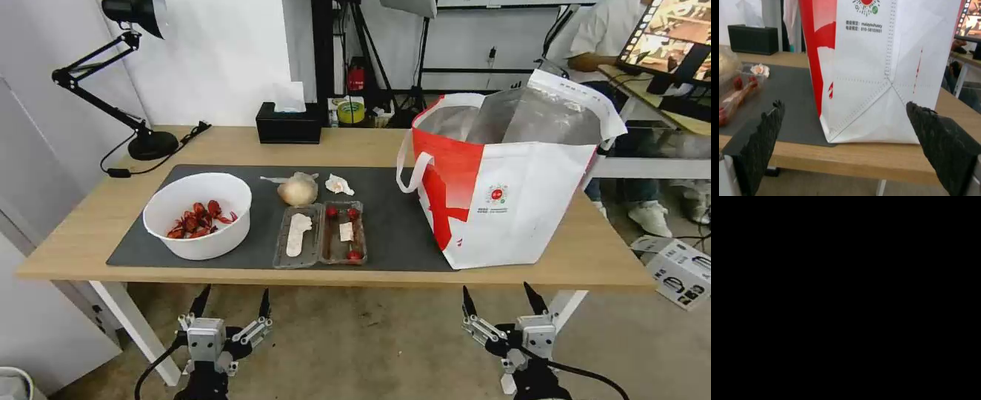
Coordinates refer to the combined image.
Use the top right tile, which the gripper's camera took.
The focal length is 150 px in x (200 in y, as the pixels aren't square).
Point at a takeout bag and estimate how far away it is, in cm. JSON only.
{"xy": [883, 76], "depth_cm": 24.7}
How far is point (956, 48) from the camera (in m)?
1.51
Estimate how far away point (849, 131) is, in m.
0.28
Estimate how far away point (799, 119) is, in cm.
34.2
